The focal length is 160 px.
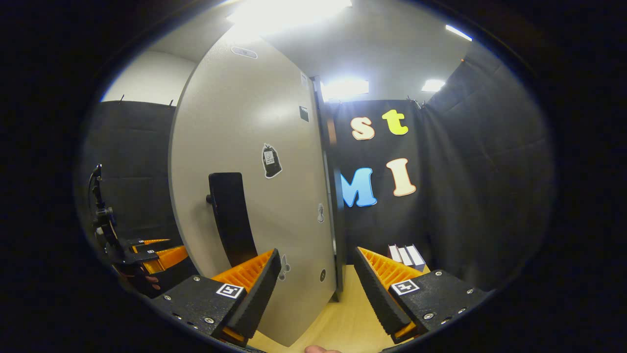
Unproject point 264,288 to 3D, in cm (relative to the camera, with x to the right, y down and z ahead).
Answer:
(-3.7, 9.1, 8.6)

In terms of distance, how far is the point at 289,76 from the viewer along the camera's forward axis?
28.0 centimetres

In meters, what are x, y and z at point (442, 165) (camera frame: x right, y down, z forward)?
(0.794, -0.101, 0.730)

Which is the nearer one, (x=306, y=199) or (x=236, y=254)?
(x=236, y=254)

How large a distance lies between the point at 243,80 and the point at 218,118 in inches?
3.40

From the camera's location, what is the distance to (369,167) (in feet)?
3.349

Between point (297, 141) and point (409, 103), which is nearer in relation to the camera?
point (297, 141)

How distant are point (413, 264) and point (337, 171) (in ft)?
1.306

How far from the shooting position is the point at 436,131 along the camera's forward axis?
0.779 meters

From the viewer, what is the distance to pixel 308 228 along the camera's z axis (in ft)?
0.969

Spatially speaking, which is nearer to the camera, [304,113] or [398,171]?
[304,113]

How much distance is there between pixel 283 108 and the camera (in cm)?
25.4

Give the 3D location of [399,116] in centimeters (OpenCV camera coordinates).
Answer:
(72.1, -60.9, 107.3)

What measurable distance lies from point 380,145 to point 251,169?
42.21 inches

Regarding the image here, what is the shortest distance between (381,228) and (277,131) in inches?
35.05

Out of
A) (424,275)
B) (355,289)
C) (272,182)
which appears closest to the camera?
(424,275)

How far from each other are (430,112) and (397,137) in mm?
378

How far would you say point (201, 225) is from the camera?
0.360ft

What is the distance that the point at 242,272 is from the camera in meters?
0.091

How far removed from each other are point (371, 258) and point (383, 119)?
1.306 m

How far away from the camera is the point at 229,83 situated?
0.139 meters

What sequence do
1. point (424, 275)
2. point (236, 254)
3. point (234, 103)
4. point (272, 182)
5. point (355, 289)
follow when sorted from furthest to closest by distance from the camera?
point (355, 289) → point (272, 182) → point (234, 103) → point (236, 254) → point (424, 275)

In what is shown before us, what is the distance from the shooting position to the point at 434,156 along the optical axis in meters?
0.815
